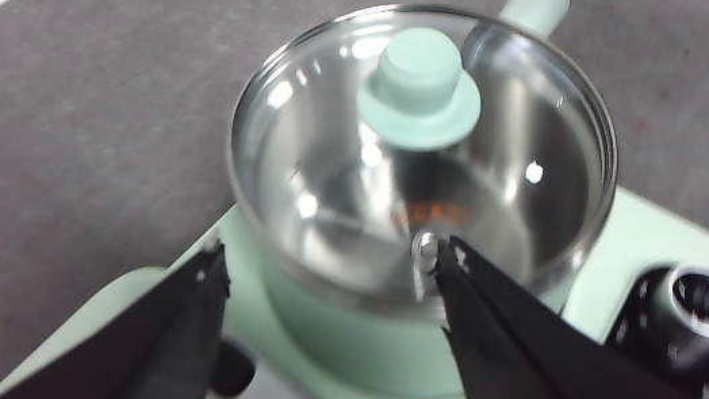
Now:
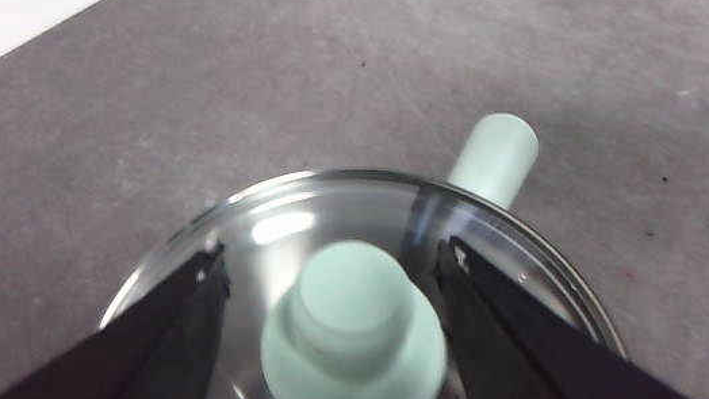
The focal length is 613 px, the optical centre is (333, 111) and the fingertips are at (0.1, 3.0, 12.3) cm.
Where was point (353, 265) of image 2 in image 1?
[424, 41]
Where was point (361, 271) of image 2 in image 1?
[429, 44]
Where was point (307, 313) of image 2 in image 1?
[392, 65]
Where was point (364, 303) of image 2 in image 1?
[431, 59]
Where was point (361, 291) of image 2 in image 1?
[429, 53]
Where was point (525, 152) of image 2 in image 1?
[559, 2]
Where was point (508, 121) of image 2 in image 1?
out of view
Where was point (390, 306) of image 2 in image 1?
[448, 64]
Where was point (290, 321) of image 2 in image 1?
[376, 81]
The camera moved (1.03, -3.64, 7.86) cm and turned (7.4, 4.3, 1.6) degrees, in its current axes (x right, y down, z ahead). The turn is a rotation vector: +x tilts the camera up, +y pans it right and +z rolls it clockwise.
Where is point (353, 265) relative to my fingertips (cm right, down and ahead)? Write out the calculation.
Match in image 1: (424, 41)
Lens distortion: small
Corrected for the turn = (424, 41) rotated by (-7.4, -4.3, -1.6) degrees = (376, 119)
Parallax in y = 119 - 265 = -146 px
Pixels from centre = 119 - 111 = 8 px
Depth = (focal length * move down - pixels from centre * move ahead) / parallax = (613 * (-3.64) - 8 * 7.86) / (-146) = (-2231.32 - 62.88) / (-146) = -2294.2 / (-146) = 15.7 cm
Right of the camera = (x - centre x) * depth / focal length = (353 - 333) * 15.7 / 613 = 0.5 cm
Down from the camera = (y - centre y) * depth / focal length = (265 - 111) * 15.7 / 613 = 3.9 cm
From the fingertips = (right, down, depth) - fingertips = (0.5, 3.9, 15.7) - (0.1, 3.0, 12.3) = (0.4, 0.9, 3.4) cm
Would the fingertips close on that exact spot? no
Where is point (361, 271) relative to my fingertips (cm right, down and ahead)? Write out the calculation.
Match in image 1: (429, 44)
Lens distortion: small
Corrected for the turn = (429, 44) rotated by (-7.4, -4.3, -1.6) degrees = (381, 122)
Parallax in y = 122 - 271 = -149 px
Pixels from centre = 122 - 111 = 11 px
Depth = (focal length * move down - pixels from centre * move ahead) / parallax = (613 * (-3.64) - 11 * 7.86) / (-149) = (-2231.32 - 86.46) / (-149) = -2317.78 / (-149) = 15.6 cm
Right of the camera = (x - centre x) * depth / focal length = (361 - 333) * 15.6 / 613 = 0.7 cm
Down from the camera = (y - centre y) * depth / focal length = (271 - 111) * 15.6 / 613 = 4.1 cm
From the fingertips = (right, down, depth) - fingertips = (0.7, 4.1, 15.6) - (0.1, 3.0, 12.3) = (0.6, 1.1, 3.3) cm
Would the fingertips close on that exact spot? no
